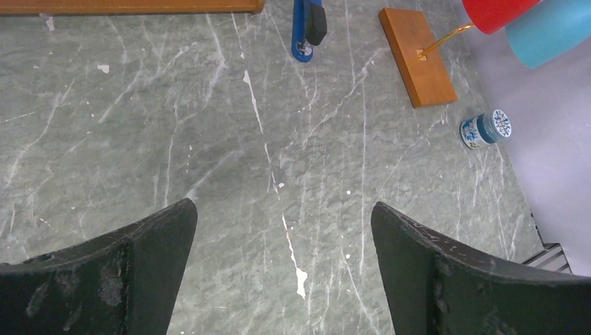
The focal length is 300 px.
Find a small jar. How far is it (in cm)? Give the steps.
Position in the image: (485, 130)
Edges: (480, 115), (490, 143)
Apparent span = √((490 − 480)² + (143 − 115)²) = 30 px
Real span ≈ 6.0 cm
Depth = focal length × real span ÷ apparent span = 300 × 6.0 ÷ 30 = 60.0 cm
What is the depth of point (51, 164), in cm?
30.8
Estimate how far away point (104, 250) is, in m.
0.08
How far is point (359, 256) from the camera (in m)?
0.45
